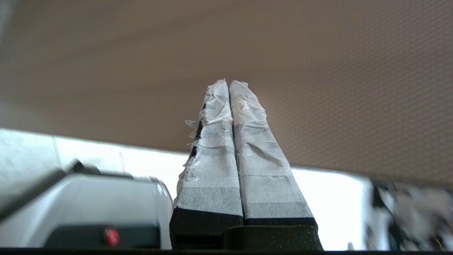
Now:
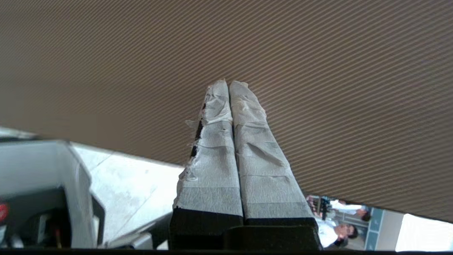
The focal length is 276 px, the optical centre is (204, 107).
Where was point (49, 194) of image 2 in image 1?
[148, 230]
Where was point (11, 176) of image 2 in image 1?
[123, 207]
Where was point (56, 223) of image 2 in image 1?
out of view
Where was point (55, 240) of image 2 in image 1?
out of view
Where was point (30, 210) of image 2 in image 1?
[132, 241]
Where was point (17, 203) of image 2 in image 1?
[124, 233]
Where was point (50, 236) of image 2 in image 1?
out of view
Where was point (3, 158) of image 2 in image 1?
[120, 191]
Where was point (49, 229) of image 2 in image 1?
out of view
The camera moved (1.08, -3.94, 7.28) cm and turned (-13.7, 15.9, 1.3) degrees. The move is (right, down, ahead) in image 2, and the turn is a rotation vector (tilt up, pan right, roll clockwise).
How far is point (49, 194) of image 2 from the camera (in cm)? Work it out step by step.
Match in image 1: (148, 230)
Lens distortion: small
With the camera's turn undone = (148, 230) rotated by (13.7, -15.9, -1.3) degrees = (71, 167)
Disparity in y = 167 - 194 = -27 px
Pixels from centre = 167 - 107 = 60 px
Depth = (focal length * move down - pixels from centre * move ahead) / disparity = (276 * (-3.94) - 60 * 7.28) / (-27) = (-1087.44 - 436.8) / (-27) = -1524.24 / (-27) = 56.5 cm
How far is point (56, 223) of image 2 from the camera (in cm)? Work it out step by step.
Match in image 1: out of view, so can't triangulate
Depth by eye ≈ 61.9 cm
